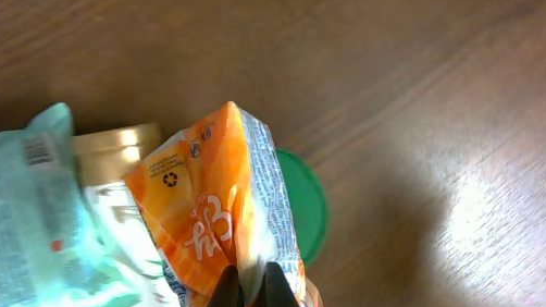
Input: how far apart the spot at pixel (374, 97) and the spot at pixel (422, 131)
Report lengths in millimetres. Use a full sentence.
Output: The direct distance between the spot at pixel (374, 97) and the spot at pixel (422, 131) works out to 46 millimetres.
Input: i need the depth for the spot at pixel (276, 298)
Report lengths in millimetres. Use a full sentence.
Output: The camera sees the spot at pixel (276, 298) at a depth of 74 millimetres.
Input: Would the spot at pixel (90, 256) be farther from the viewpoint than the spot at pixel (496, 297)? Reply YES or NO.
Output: NO.
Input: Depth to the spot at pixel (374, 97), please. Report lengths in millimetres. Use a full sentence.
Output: From the look of it, the spot at pixel (374, 97) is 263 millimetres from the camera.
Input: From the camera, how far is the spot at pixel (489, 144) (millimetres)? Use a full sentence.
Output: The distance from the camera to the spot at pixel (489, 144) comes out to 285 millimetres.
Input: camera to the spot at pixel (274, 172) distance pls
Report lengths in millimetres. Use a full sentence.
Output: Along the camera's viewing axis, the spot at pixel (274, 172) is 108 millimetres out.
